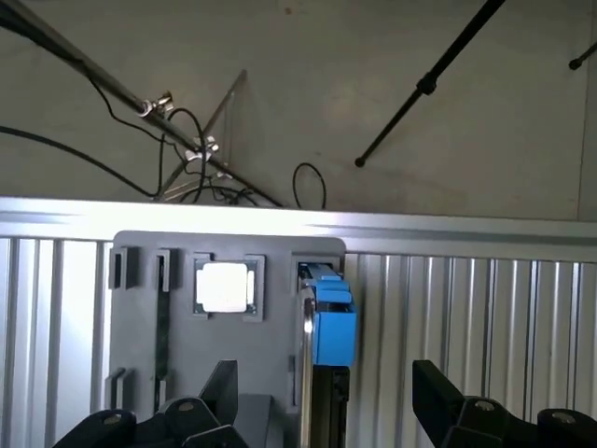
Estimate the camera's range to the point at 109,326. Maybe 333 millimeters.
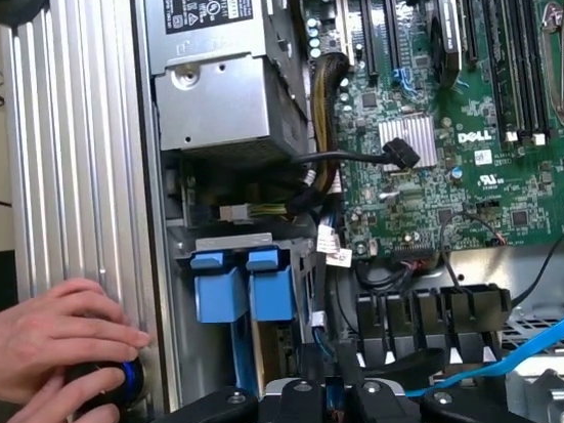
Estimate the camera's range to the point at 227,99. Maybe 219 millimeters.
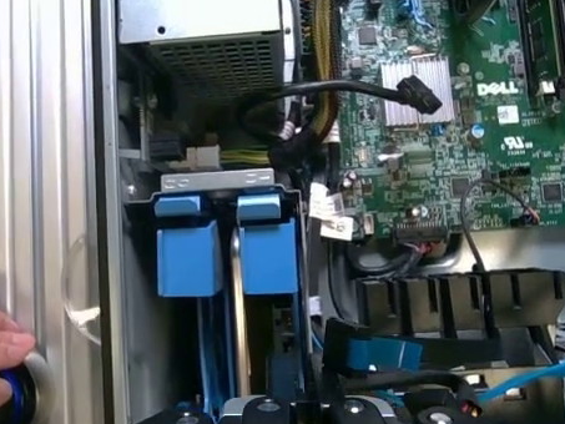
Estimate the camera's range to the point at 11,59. Maybe 363 millimeters.
